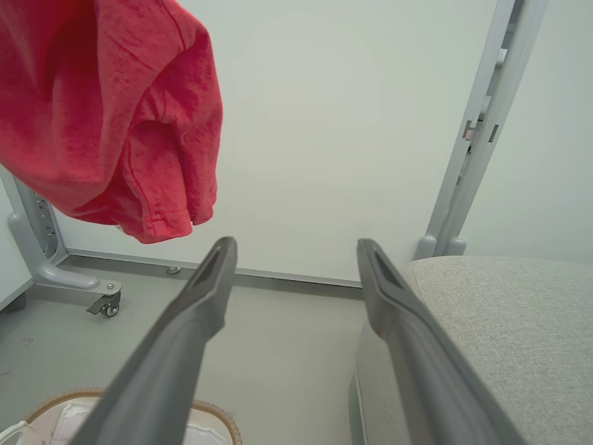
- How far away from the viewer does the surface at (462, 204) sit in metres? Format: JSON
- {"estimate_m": 0.69}
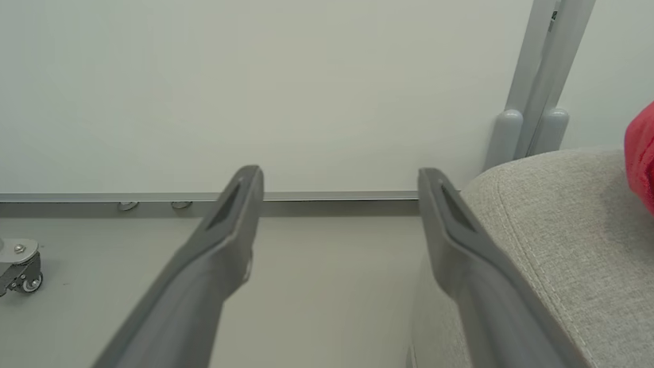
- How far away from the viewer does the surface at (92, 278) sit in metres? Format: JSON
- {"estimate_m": 0.65}
